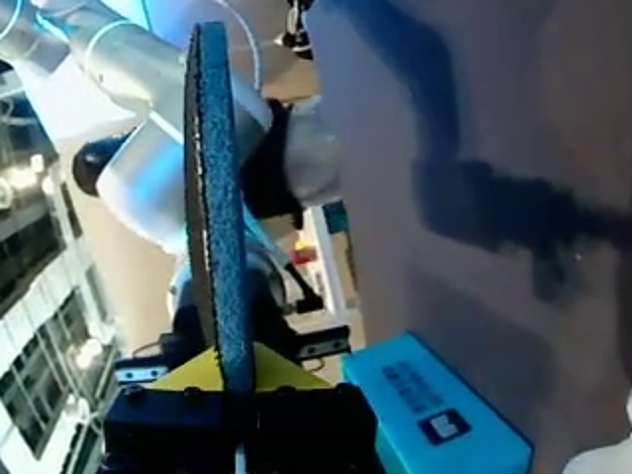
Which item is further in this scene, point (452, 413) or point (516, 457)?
point (452, 413)

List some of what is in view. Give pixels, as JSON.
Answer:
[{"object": "insole", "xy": [212, 197]}]

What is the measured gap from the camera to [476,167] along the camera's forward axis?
0.44 metres

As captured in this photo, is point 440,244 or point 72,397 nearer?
point 440,244

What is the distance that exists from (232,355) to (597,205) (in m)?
0.31

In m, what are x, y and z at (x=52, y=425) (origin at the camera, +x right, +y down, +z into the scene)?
(-3.904, 3.126, 5.140)

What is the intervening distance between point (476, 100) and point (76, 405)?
301.75 inches

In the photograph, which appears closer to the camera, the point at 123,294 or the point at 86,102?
the point at 86,102

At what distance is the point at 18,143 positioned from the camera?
5.34m

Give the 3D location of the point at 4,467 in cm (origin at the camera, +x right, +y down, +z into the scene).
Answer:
(-362.0, 307.9, 356.9)

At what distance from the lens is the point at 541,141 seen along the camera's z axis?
1.061 ft

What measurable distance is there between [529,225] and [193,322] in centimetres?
31.5

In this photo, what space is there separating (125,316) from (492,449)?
255.8cm

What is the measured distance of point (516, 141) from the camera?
35.8 cm

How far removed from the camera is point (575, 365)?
0.33 meters

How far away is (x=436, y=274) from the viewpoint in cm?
60.0

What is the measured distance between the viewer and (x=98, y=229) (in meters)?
2.23

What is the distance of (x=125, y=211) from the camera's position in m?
0.37
